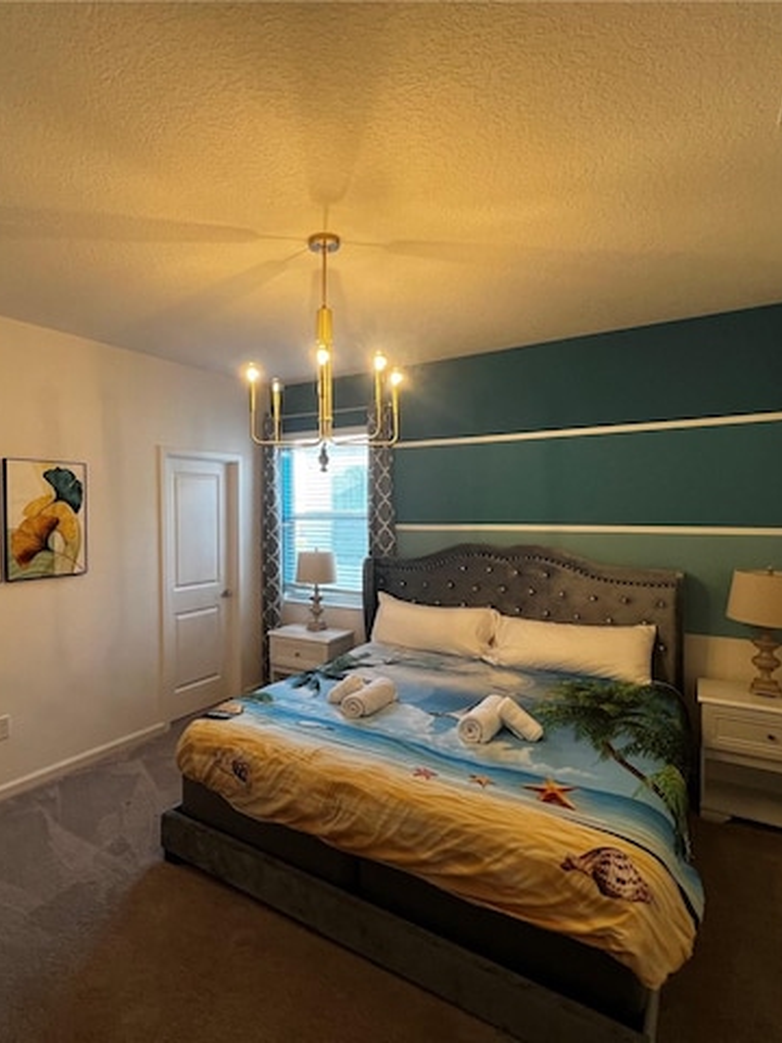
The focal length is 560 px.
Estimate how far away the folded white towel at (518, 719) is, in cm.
228.3
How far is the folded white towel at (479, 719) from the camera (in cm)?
224.2
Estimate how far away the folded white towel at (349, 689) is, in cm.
261.9
